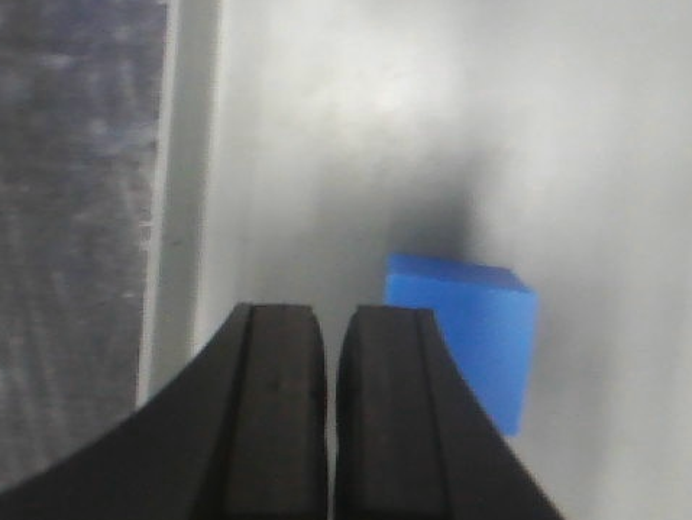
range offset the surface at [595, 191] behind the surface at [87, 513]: 5 inches
